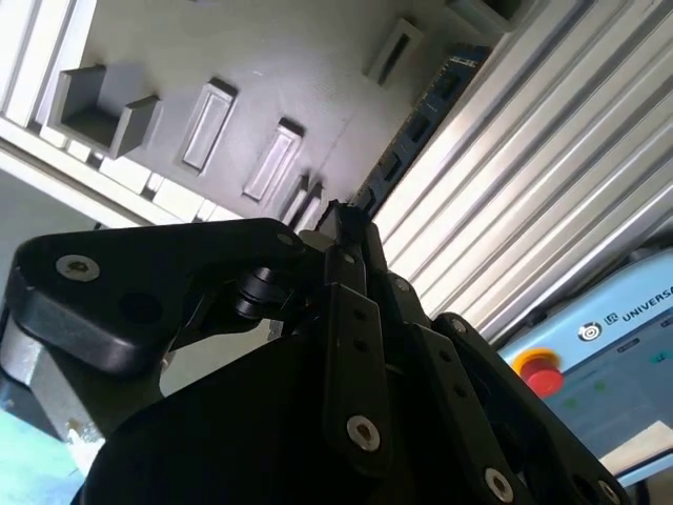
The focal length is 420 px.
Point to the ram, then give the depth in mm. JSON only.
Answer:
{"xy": [421, 121], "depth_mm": 152}

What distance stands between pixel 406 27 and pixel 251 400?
0.750 ft

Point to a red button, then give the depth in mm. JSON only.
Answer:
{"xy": [542, 374], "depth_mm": 309}

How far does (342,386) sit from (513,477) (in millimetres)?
31

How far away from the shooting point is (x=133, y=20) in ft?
0.771

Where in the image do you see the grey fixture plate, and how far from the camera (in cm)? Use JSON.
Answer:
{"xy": [273, 63], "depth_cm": 24.6}

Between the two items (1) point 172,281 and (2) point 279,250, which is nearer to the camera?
(1) point 172,281

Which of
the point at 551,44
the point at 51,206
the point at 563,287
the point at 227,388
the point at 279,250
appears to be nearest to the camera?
the point at 227,388

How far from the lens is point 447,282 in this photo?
1.083 ft

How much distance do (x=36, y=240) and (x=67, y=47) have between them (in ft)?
0.789

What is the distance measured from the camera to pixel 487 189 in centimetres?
29.3

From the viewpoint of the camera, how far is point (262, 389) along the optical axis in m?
0.072

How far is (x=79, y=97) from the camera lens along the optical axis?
233 mm

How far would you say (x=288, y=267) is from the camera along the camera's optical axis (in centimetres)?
10.7

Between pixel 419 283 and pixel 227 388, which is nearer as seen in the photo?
pixel 227 388

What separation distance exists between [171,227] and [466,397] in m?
0.071

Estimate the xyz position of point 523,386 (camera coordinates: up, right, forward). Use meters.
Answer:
(-0.033, 0.045, 0.100)

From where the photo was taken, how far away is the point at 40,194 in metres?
0.294

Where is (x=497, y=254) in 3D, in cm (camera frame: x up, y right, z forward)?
(-0.2, 12.5, 31.8)

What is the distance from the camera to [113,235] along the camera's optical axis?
81mm
